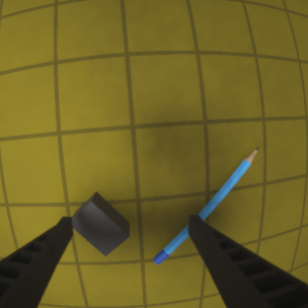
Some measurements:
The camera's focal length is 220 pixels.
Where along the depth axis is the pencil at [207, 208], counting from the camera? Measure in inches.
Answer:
7.0
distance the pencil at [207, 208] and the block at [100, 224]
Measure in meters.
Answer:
0.087
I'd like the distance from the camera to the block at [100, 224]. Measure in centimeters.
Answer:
14.9
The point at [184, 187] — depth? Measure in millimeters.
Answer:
181
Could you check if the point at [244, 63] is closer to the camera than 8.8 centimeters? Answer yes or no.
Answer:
No
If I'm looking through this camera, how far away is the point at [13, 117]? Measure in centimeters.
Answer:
15.7
